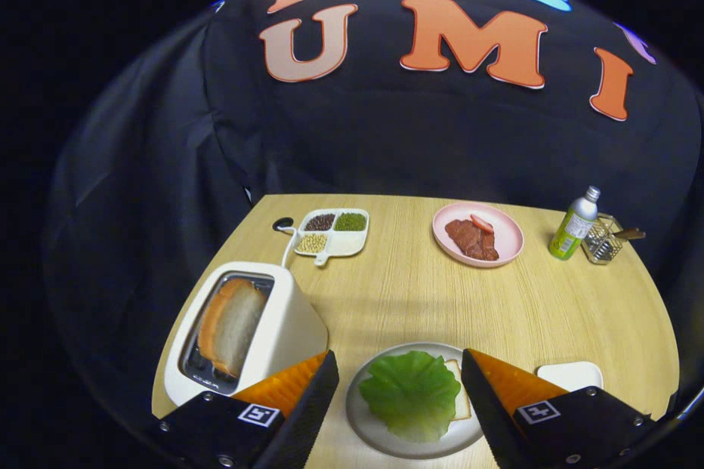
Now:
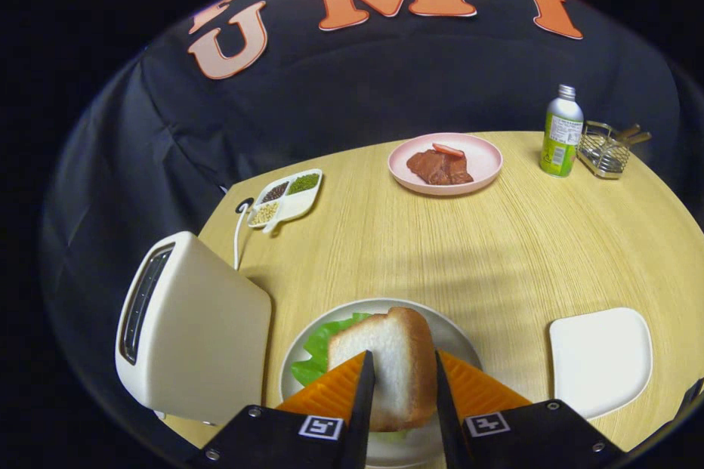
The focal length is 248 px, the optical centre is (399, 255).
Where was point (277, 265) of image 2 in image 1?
[327, 298]
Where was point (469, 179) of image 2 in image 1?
[496, 256]
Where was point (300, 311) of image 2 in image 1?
[353, 344]
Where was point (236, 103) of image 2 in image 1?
[291, 113]
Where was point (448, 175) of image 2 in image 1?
[481, 250]
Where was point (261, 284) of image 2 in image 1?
[319, 313]
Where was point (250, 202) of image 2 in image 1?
[289, 222]
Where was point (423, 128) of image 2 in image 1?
[459, 188]
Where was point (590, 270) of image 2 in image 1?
[569, 336]
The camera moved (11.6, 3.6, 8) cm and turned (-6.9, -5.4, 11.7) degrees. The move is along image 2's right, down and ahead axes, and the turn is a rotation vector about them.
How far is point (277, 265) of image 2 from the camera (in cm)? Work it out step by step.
Same point in image 1: (327, 298)
Lens distortion: too large to triangulate
Depth ≈ 34.4 cm
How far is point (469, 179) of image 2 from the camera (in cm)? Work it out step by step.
Same point in image 1: (496, 256)
Lens distortion: too large to triangulate
Depth ≈ 36.5 cm
